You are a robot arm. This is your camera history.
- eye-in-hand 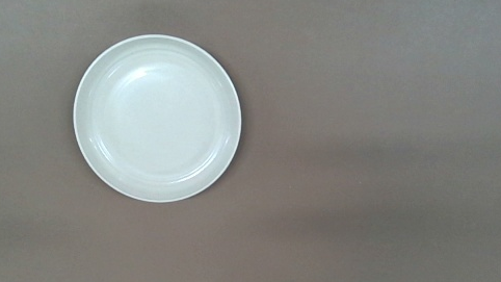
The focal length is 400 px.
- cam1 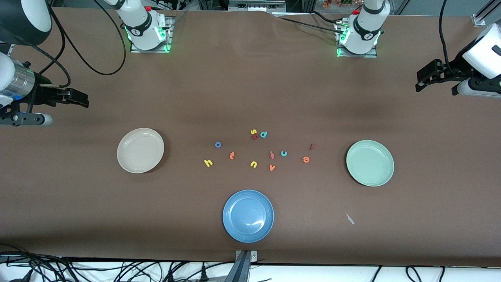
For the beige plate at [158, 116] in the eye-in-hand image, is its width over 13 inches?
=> No
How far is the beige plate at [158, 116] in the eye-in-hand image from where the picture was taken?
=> 19.5 inches
